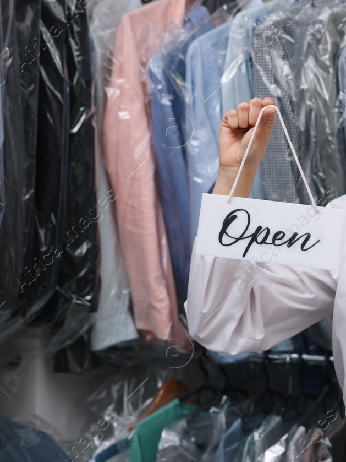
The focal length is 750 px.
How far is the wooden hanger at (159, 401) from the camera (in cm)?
183.4
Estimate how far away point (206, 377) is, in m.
1.771
